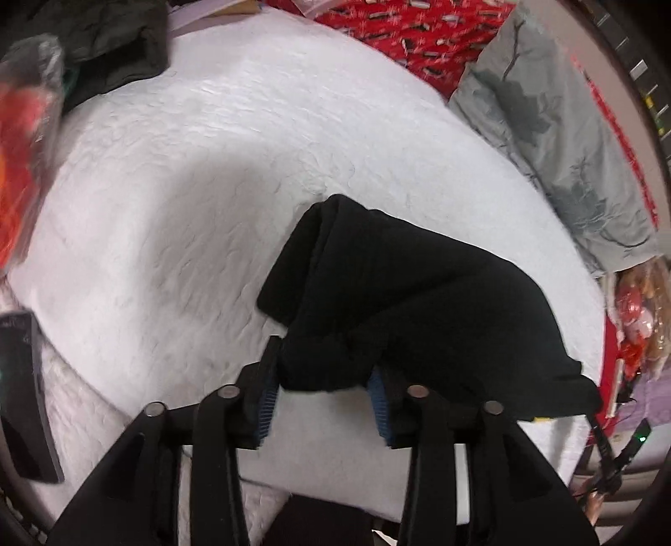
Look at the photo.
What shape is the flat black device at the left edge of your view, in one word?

Rectangular

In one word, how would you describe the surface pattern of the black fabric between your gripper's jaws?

Plain

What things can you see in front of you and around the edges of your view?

Black cloth, white bedding, pillow, phone-like device, plastic-wrapped items

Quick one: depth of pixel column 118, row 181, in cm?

13.9 cm

